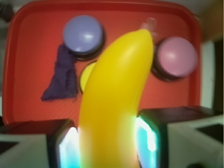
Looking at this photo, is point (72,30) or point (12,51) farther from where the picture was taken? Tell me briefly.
Point (12,51) lies farther out.
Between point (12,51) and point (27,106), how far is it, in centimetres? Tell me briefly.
I'd say 12.5cm.
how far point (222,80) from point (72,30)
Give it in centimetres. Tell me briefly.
approx 32.8cm
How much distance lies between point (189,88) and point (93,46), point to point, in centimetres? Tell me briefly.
Best guess: 20.7cm.
